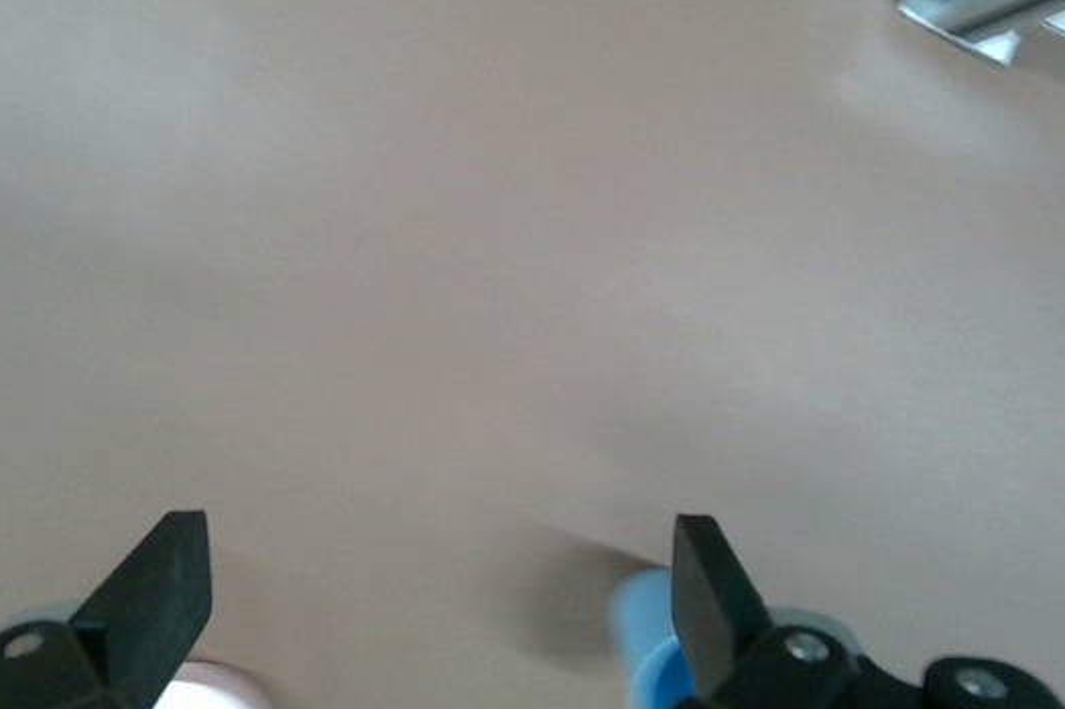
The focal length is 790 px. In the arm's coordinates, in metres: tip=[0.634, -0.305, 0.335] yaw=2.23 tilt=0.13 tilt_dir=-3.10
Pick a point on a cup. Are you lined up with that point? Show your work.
Cup: at (653, 647)
Spot straight below the gripper: (436, 373)
Offset right in the picture ≈ 0.107 m
Offset up in the picture ≈ -0.133 m
Picture right, in the arm's axes = (cos(yaw), sin(yaw)) = (cos(2.23), sin(2.23)) = (-0.612, 0.790)
Picture up, in the arm's axes = (-sin(yaw), cos(yaw)) = (-0.790, -0.612)
Move = offset right · picture right + offset up · picture up = 0.107 · (-0.612, 0.790) + (-0.133) · (-0.790, -0.612) = (0.040, 0.166) m
Target = tip + move = (0.634, -0.305) + (0.040, 0.166) = (0.674, -0.139) m
Length of the move = √(0.040² + 0.166²) = 0.171 m
Lined up (within 0.02 m)? 0.171 ≥ 0.02, so no
